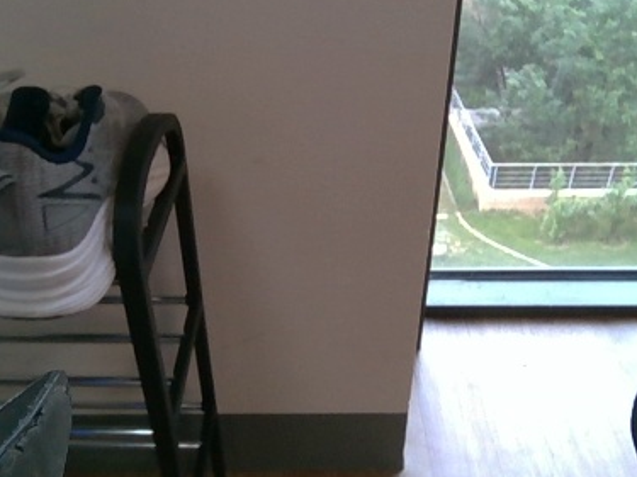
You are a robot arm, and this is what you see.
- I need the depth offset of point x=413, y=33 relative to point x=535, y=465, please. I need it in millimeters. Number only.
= -448
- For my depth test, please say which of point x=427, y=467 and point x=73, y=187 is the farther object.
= point x=427, y=467
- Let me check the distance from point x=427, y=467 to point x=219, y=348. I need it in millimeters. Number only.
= 423
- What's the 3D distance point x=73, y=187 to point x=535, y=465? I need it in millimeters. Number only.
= 812
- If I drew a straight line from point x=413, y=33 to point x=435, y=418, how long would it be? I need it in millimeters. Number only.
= 668
